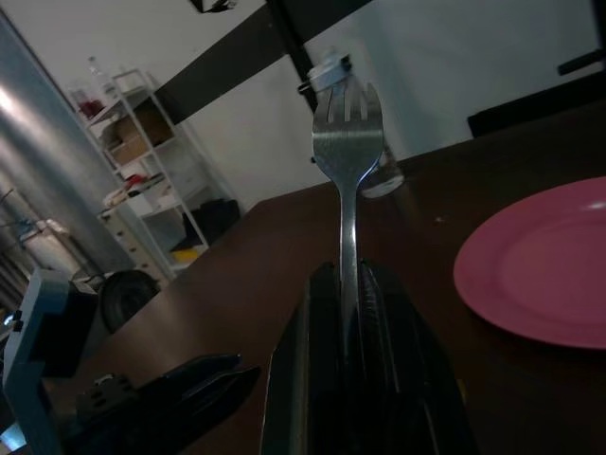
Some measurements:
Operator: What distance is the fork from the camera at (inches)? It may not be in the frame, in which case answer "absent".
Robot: 4.5
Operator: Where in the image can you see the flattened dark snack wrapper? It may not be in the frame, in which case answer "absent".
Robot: absent
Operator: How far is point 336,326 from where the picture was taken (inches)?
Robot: 3.0
